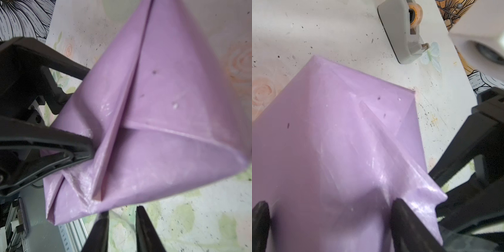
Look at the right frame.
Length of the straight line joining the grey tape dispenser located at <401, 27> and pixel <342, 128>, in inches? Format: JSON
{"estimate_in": 12.9}

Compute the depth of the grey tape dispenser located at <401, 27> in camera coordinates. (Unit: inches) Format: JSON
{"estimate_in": 14.3}

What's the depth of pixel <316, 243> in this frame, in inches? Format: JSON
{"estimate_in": 3.0}

